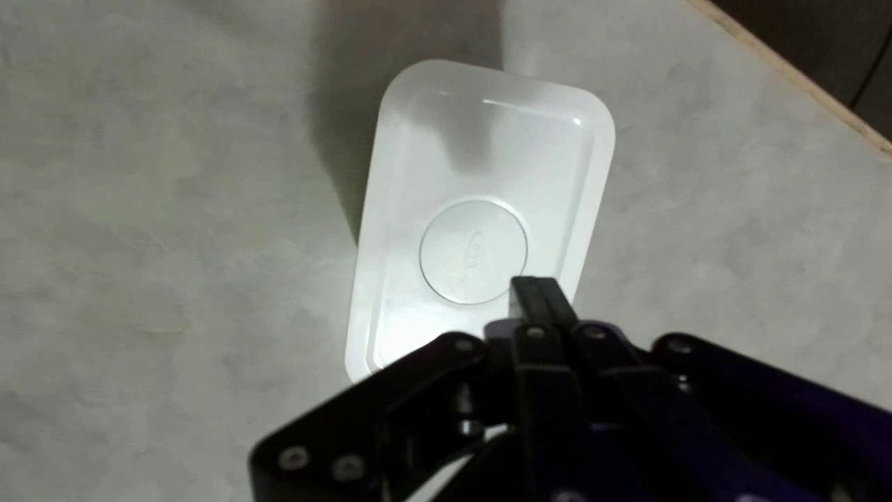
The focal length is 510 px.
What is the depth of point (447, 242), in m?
0.231
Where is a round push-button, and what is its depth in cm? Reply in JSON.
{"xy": [474, 252], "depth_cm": 23.5}
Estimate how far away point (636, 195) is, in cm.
41.3
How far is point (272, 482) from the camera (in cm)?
8.0
